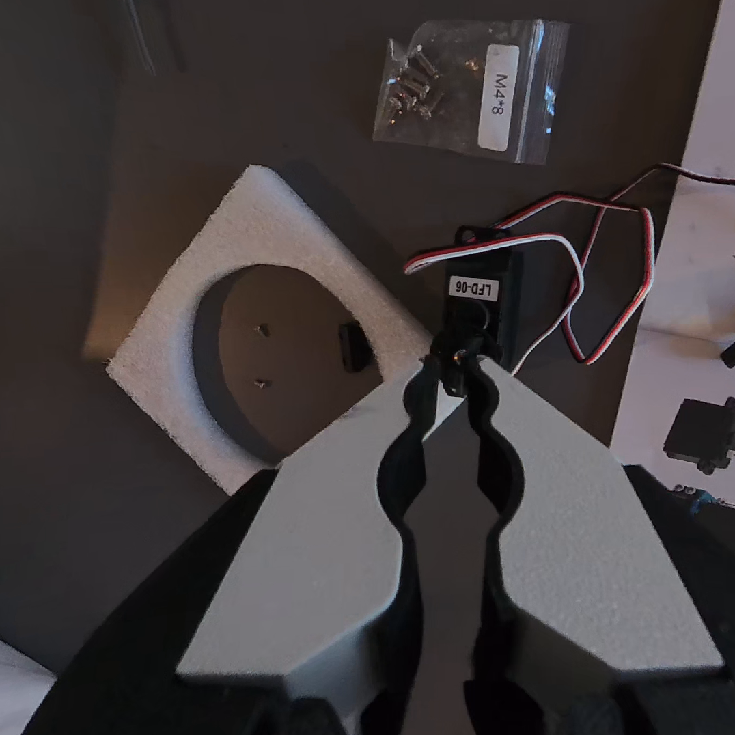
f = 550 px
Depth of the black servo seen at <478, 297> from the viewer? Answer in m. That's 0.168 metres.
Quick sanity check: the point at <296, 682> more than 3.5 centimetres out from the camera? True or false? True
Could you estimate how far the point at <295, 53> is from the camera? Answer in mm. 215 millimetres.
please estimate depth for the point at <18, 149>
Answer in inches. I'd estimate 10.8 inches.
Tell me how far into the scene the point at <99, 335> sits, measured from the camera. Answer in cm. The point at <99, 335> sits about 28.0 centimetres away.
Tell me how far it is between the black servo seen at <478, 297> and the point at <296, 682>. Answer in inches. Around 5.0 inches.
